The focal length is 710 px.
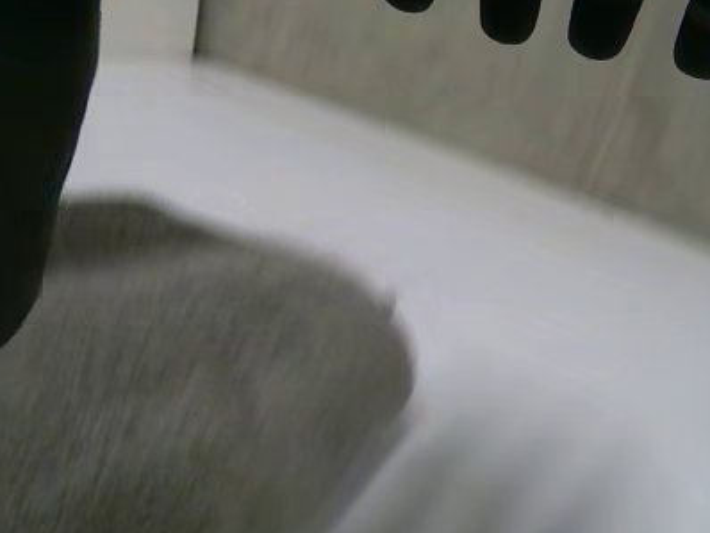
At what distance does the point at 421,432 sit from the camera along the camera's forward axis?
10.98 inches

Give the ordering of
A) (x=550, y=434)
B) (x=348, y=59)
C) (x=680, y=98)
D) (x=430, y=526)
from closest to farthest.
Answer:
(x=430, y=526) → (x=550, y=434) → (x=680, y=98) → (x=348, y=59)

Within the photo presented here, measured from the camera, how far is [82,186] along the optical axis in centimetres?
44.3

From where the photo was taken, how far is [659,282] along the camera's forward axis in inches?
20.00

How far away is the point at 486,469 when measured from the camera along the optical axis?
0.870 ft

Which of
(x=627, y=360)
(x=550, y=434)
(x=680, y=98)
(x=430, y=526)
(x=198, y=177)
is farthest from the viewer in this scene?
(x=680, y=98)

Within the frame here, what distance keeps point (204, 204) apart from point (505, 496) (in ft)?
0.931

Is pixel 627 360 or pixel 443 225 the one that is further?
pixel 443 225

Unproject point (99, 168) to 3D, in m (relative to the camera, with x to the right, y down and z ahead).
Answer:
(-0.170, -0.065, 0.476)

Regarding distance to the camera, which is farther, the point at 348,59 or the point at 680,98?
the point at 348,59

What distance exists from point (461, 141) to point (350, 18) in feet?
0.660

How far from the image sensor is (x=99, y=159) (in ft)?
1.626

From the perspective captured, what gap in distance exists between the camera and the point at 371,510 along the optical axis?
0.766 feet

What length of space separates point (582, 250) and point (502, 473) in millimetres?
316

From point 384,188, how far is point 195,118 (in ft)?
0.661

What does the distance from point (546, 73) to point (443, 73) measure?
0.390 ft

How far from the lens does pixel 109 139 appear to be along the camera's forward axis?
0.541 m

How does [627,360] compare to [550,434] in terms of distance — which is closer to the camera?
[550,434]

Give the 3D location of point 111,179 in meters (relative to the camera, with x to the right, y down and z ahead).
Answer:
(-0.158, -0.056, 0.464)

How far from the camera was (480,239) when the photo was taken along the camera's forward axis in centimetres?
50.8

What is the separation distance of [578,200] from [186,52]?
564 millimetres

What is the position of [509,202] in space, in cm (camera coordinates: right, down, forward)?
(13.9, -5.7, 63.0)

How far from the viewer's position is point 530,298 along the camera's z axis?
42.4cm
